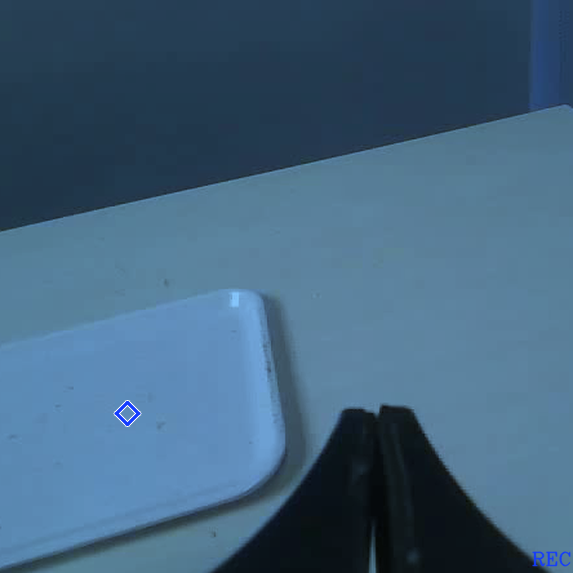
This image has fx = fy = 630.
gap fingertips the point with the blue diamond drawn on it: 313 millimeters
